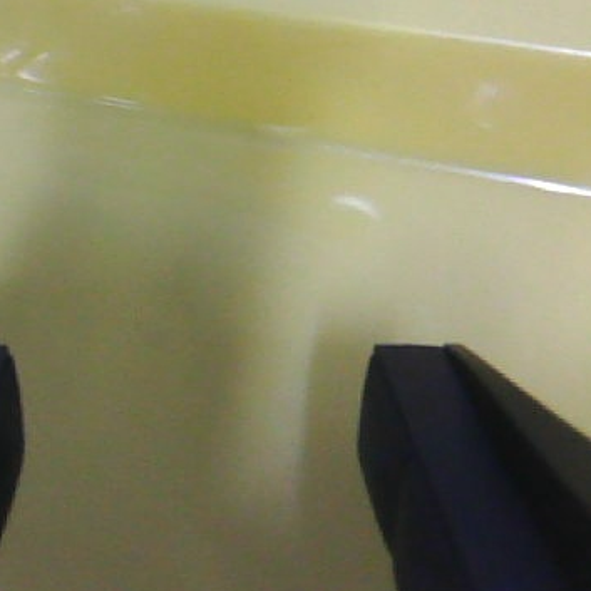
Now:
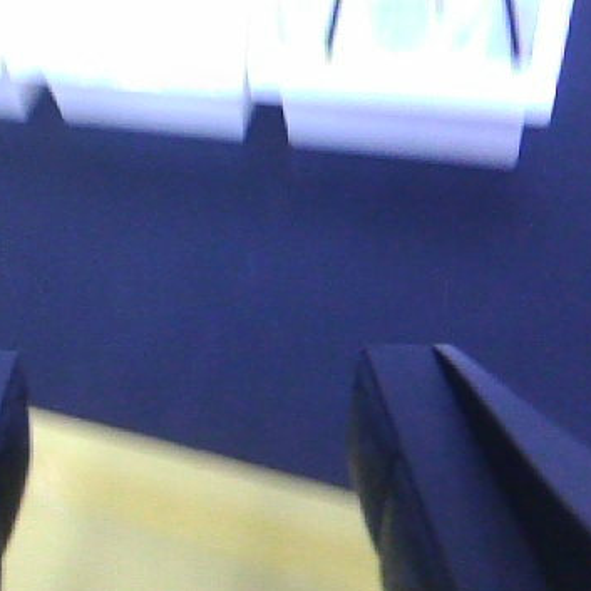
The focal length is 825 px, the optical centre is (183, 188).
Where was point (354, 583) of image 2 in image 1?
[390, 158]
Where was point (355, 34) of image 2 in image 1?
out of view
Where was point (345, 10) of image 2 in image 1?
out of view
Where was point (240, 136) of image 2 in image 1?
out of view
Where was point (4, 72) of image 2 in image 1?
out of view
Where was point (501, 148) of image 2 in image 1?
out of view
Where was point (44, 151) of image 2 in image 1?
out of view
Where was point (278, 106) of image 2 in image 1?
out of view
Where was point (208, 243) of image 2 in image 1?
out of view
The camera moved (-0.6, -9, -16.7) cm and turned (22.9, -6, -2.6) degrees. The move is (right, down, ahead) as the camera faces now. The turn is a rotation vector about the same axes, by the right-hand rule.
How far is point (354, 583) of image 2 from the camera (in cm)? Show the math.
Match in image 1: (390, 158)
Lens distortion: small
Without the rotation = (390, 158) rotated by (-22.9, 6, 2.6) degrees = (498, 520)
Disparity in x = 498 - 354 = 144 px
Pixels from centre = 498 - 183 = 315 px
Depth = (focal length * move right - pixels from centre * move ahead) / disparity = (825 * (-0.6) - 315 * (-16.7)) / 144 = (-495 - (-5260.5)) / 144 = 4765.5 / 144 = 33.1 cm
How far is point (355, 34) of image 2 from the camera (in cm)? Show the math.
Match in image 1: out of view, so can't triangulate
Depth by eye ≈ 52.5 cm
